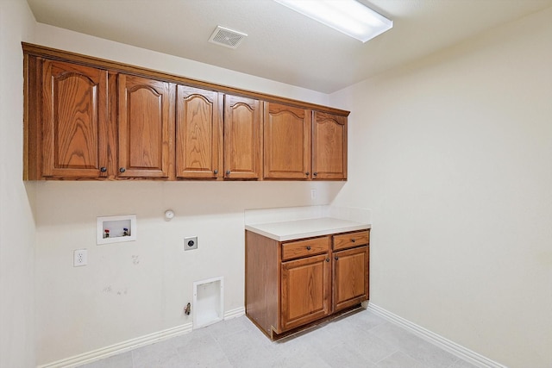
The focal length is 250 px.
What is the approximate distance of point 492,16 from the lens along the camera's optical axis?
171 centimetres

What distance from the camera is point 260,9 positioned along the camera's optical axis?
1.66 metres

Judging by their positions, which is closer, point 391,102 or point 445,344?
point 445,344

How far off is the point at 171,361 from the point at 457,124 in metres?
2.94

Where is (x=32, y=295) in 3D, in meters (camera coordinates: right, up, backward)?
(-1.63, -0.74, -1.70)

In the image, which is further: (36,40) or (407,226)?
(407,226)

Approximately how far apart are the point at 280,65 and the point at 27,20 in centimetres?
182

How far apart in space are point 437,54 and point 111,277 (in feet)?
10.7

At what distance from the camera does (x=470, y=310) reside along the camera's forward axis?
6.54 ft

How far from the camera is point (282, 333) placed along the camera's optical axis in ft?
7.50

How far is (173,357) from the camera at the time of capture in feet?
6.56

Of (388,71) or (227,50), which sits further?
(388,71)

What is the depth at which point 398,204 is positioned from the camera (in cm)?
252

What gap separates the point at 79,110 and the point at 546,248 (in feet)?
10.4

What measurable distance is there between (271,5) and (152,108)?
1.09 m

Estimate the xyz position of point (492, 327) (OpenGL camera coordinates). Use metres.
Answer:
(1.59, -1.06, -1.87)

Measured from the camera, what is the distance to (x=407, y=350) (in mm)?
2100

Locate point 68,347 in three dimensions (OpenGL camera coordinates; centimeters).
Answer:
(-152, -120, -187)

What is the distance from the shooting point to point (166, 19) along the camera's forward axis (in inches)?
69.0

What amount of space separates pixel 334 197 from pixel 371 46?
174cm

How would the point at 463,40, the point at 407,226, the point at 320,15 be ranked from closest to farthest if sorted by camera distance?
the point at 320,15 < the point at 463,40 < the point at 407,226

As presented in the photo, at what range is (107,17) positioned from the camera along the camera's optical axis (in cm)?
173

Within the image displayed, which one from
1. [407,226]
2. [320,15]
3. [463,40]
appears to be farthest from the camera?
[407,226]
